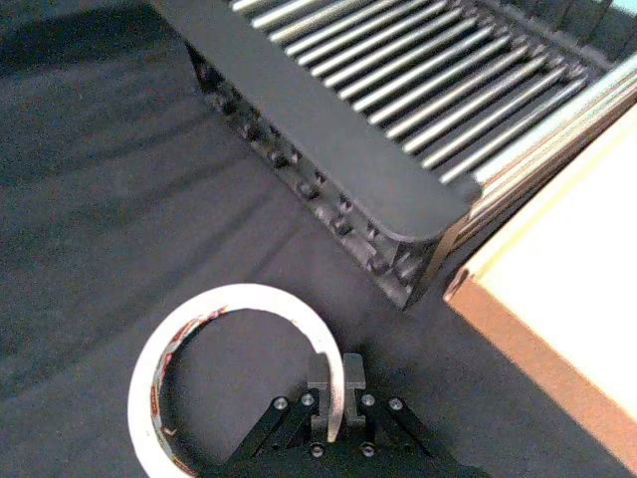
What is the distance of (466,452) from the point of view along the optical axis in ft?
0.568

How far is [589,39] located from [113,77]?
0.356 meters

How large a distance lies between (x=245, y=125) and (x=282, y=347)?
149 mm

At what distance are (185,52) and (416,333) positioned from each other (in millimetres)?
289

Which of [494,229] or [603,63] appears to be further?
[603,63]

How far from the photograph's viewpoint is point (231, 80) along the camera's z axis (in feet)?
0.554

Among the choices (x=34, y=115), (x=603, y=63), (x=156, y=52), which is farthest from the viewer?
(x=156, y=52)

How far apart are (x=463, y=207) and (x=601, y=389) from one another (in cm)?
9.5

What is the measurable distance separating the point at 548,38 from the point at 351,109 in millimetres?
225

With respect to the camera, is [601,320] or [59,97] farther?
[59,97]

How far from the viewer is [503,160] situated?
15.3 centimetres

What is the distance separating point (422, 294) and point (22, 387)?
0.675 feet

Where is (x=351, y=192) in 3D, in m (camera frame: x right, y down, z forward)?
(0.011, -0.018, 0.136)

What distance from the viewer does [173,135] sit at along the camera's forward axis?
27.6 cm

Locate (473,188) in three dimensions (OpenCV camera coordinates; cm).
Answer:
(5.7, -2.1, 14.5)

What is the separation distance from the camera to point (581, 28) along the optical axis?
271 mm

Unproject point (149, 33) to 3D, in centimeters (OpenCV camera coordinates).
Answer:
(-14.9, -18.5, 33.9)

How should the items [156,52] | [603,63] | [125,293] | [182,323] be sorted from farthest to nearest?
[156,52] → [603,63] → [125,293] → [182,323]

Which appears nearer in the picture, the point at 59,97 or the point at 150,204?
the point at 150,204

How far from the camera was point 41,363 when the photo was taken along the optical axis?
0.652 feet

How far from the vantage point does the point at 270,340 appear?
20.0 cm

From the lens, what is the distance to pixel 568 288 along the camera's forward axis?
20.8 cm

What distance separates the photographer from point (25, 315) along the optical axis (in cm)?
21.2
